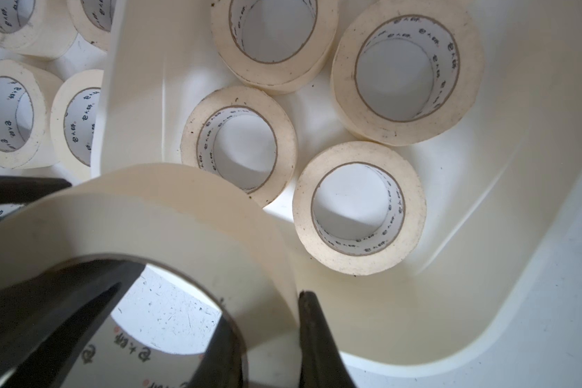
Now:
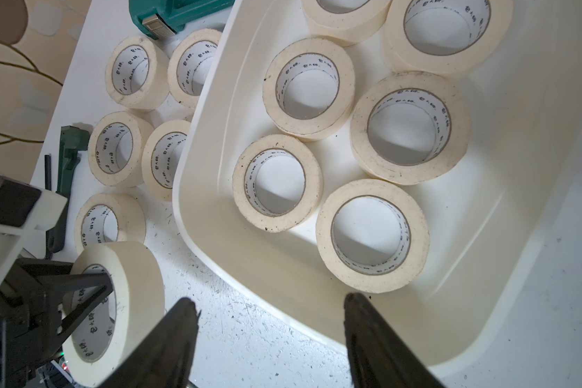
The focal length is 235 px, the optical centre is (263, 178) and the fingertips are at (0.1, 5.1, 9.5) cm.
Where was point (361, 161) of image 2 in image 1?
[347, 118]
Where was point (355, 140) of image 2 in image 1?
[339, 90]
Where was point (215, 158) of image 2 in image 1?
[155, 123]
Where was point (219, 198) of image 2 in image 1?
[167, 175]
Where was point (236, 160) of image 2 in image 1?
[183, 124]
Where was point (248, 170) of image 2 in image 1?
[200, 137]
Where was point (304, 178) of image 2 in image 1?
[275, 144]
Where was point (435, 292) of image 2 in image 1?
[426, 265]
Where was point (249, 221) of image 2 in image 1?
[208, 203]
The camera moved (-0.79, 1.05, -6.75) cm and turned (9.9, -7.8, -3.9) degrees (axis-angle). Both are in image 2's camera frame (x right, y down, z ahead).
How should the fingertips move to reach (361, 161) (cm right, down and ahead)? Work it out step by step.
In image 1: (347, 118)
Lens distortion: small
Without the rotation = (347, 118) rotated by (-9.9, 7.8, 3.9) degrees = (385, 165)
Disparity in x = 385 - 361 = 24 px
Pixels from centre = 385 - 263 = 122 px
Depth = (focal length * move right - pixels from centre * move ahead) / disparity = (235 * (-0.79) - 122 * (-6.75)) / 24 = (-185.65 - (-823.5)) / 24 = 637.85 / 24 = 26.6 cm
Right of the camera = (x - centre x) * depth / focal length = (361 - 263) * 26.6 / 235 = 11.1 cm
Down from the camera = (y - centre y) * depth / focal length = (161 - 178) * 26.6 / 235 = -1.9 cm
Offset = (right, down, depth) - fingertips = (11.1, -1.9, 26.6) - (0.1, 5.1, 9.5) = (11.0, -7.0, 17.1) cm
Between the fingers? no
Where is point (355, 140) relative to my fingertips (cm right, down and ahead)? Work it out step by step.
In image 1: (339, 90)
Lens distortion: small
Without the rotation = (339, 90) rotated by (-9.9, 7.8, 3.9) degrees = (376, 137)
Disparity in x = 376 - 355 = 21 px
Pixels from centre = 376 - 263 = 113 px
Depth = (focal length * move right - pixels from centre * move ahead) / disparity = (235 * (-0.79) - 113 * (-6.75)) / 21 = (-185.65 - (-762.75)) / 21 = 577.1 / 21 = 27.5 cm
Right of the camera: about 10.7 cm
Down from the camera: about -4.2 cm
Offset = (right, down, depth) - fingertips = (10.7, -4.2, 27.5) - (0.1, 5.1, 9.5) = (10.6, -9.3, 18.0) cm
Between the fingers? no
